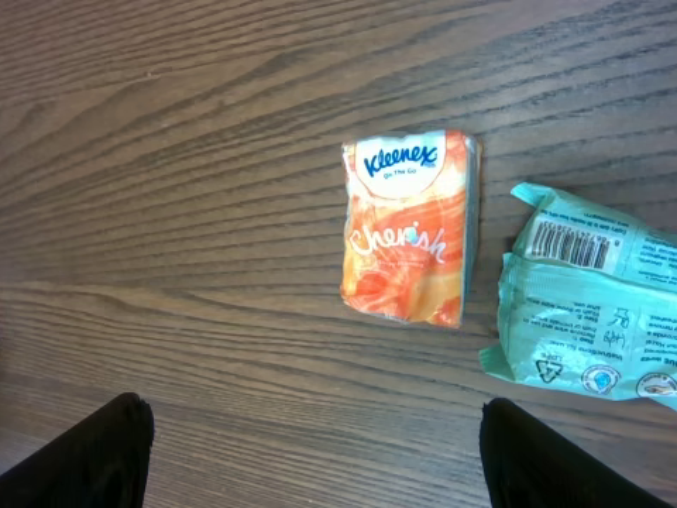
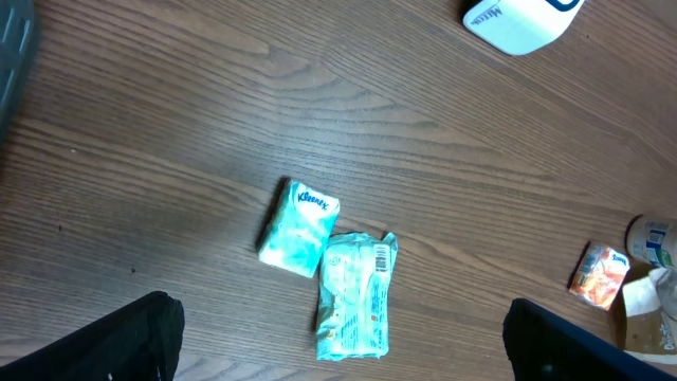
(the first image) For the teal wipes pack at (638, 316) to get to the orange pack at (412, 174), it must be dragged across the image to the left.
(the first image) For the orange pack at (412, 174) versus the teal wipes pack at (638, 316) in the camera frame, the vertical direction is up.
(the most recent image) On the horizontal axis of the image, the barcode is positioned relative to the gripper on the right.
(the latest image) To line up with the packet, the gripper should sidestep right.
